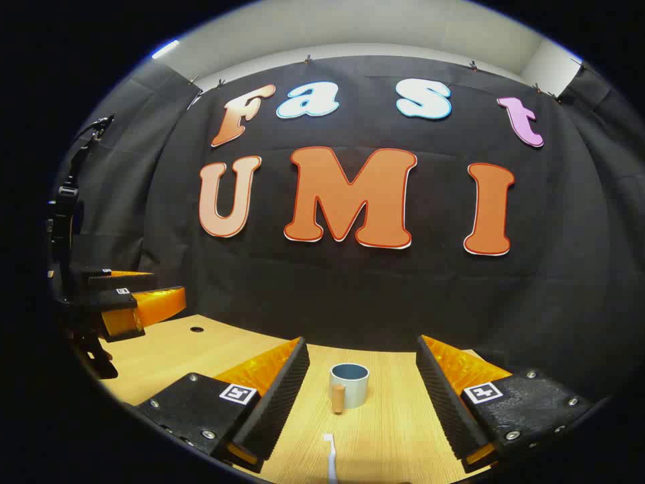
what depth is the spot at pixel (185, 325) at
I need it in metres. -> 0.670 m
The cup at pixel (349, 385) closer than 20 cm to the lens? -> no
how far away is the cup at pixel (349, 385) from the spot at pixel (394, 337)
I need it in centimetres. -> 33.7 cm
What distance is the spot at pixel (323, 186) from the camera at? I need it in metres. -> 0.607 m
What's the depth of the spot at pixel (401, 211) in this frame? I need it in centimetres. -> 55.3 cm
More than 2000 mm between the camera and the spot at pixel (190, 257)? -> no
